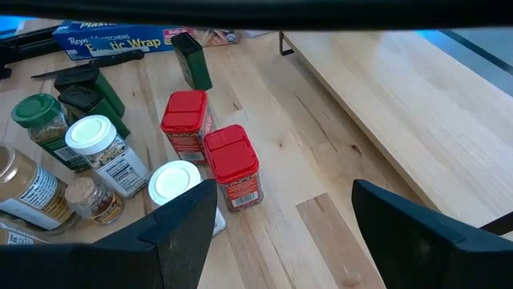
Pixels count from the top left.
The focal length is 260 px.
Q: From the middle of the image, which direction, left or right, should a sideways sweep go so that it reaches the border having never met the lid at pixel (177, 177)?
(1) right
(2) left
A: 1
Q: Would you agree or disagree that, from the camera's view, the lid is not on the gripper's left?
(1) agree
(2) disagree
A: 2
